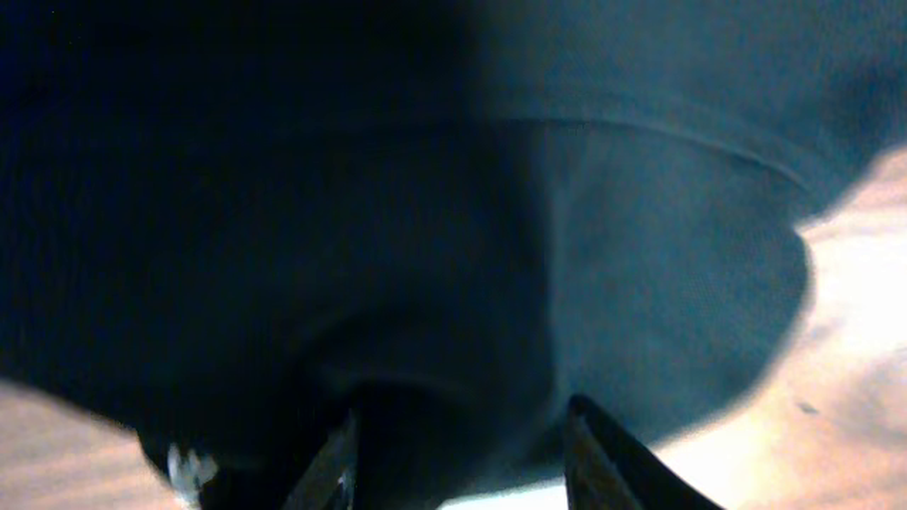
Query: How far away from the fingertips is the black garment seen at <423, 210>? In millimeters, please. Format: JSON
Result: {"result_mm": 45}
